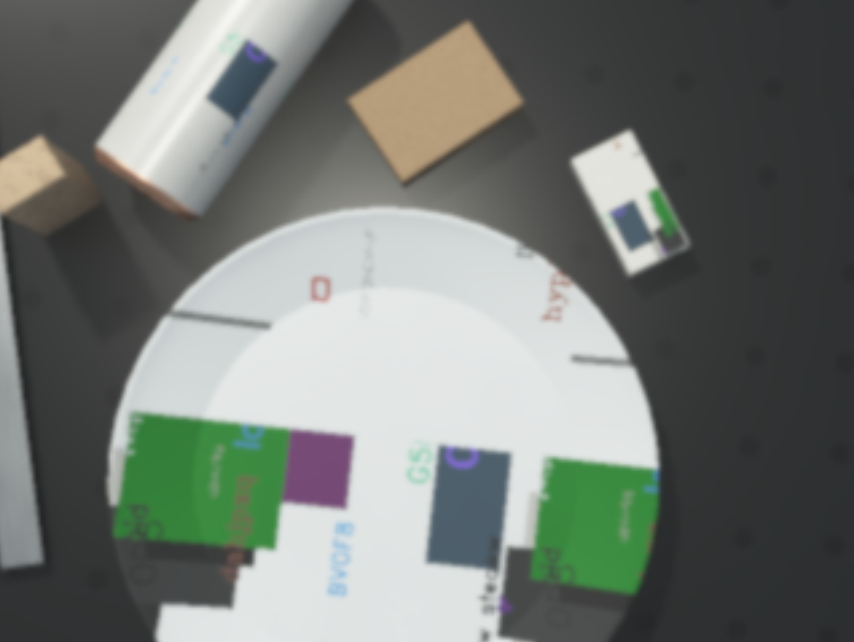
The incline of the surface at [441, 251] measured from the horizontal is 27 deg.
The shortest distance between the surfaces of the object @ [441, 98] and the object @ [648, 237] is 3.3 centimetres.
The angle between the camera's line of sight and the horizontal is 85 deg.
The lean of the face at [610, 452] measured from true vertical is 64 deg.
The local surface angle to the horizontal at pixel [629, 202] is 0 deg.
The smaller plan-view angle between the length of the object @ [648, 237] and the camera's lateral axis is 63 deg.
